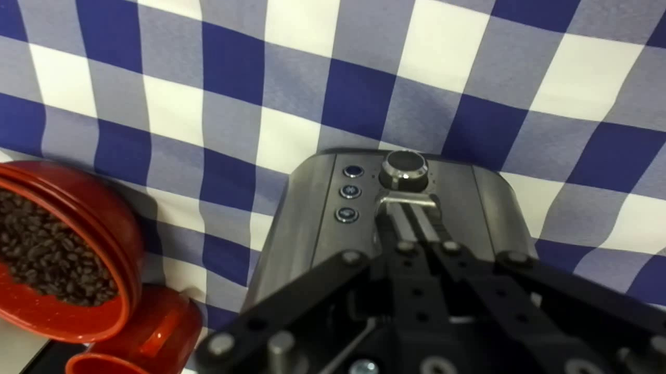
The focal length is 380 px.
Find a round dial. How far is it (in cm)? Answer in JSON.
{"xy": [405, 171], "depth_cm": 19.8}
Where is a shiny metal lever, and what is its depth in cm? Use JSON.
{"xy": [408, 198], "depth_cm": 18.1}
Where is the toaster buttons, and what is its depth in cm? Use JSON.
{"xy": [349, 192], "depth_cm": 20.4}
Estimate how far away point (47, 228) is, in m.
0.301
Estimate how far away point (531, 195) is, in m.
0.251
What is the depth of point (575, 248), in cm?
26.5
